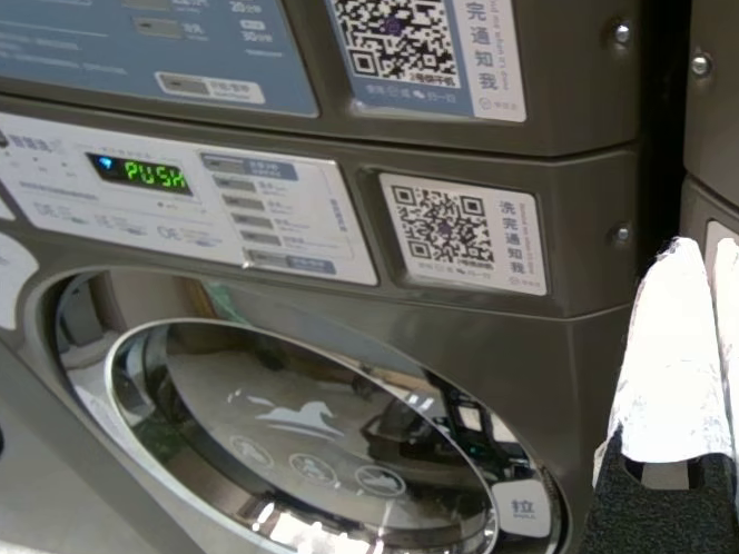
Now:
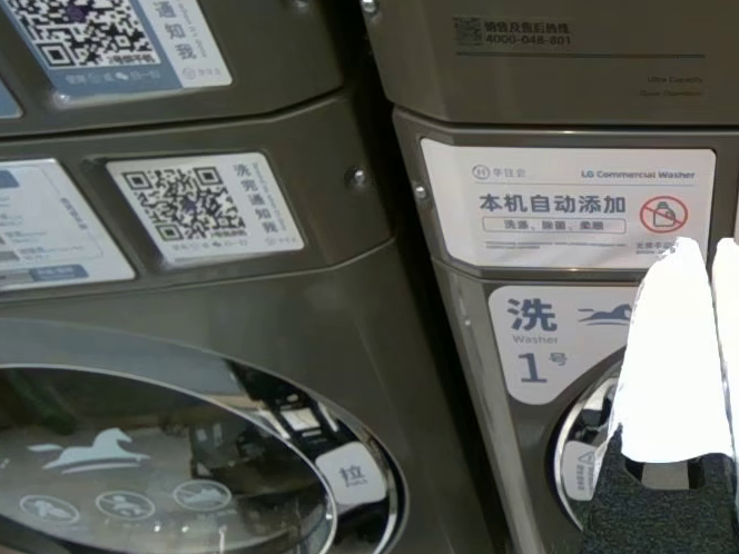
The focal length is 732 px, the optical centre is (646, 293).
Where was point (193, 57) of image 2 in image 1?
[493, 88]
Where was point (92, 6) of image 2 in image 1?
[411, 21]
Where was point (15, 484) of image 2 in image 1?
[231, 423]
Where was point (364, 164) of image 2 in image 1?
[632, 222]
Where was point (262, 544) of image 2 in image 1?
[419, 530]
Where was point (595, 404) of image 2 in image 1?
out of view
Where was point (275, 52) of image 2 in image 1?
[578, 96]
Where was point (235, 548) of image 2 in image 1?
[395, 527]
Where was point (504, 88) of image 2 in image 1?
out of view
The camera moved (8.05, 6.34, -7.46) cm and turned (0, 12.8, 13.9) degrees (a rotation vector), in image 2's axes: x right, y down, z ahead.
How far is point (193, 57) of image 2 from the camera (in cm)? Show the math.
Match in image 1: (493, 88)
Lens distortion: small
Without the rotation = (493, 88) rotated by (0, -12.8, -13.9) degrees = (262, 138)
Shift in y = 138 - 57 = 81 px
Pixels from centre = 138 - 293 = -155 px
Depth = (focal length · move down - pixels from centre · move ahead) / shift = (732 · 6.34 - (-155) · (-7.46)) / 81 = (4640.88 - 1156.3) / 81 = 3484.58 / 81 = 43.0 cm
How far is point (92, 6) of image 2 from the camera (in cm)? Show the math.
Match in image 1: (411, 21)
Lens distortion: small
Without the rotation = (411, 21) rotated by (0, -12.8, -13.9) degrees = (146, 82)
Shift in y = 82 - 6 = 76 px
Pixels from centre = 82 - 293 = -211 px
Depth = (focal length · move down - pixels from centre · move ahead) / shift = (732 · 6.34 - (-211) · (-7.46)) / 76 = (4640.88 - 1574.06) / 76 = 3066.82 / 76 = 40.4 cm
